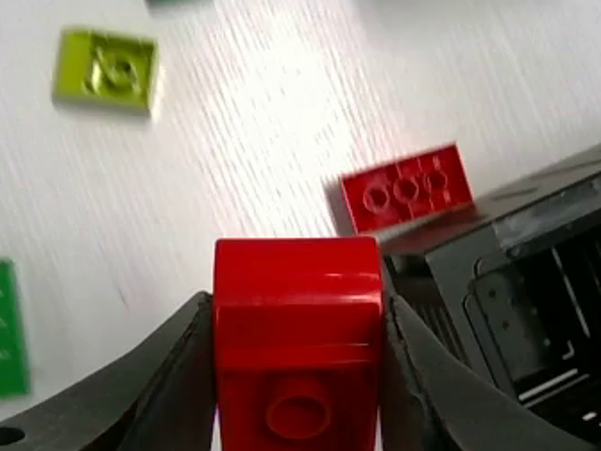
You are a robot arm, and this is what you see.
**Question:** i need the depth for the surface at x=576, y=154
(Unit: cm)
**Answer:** Estimated at 37.7 centimeters.

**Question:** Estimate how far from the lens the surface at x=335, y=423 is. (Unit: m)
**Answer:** Depth: 0.137 meters.

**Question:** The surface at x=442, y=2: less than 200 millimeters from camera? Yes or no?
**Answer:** no

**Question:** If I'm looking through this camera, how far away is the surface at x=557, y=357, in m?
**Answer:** 0.354 meters from the camera.

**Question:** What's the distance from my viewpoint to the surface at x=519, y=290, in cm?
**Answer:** Approximately 35.5 centimeters.

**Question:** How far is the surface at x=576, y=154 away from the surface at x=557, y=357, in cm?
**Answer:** Looks like 11.0 centimeters.

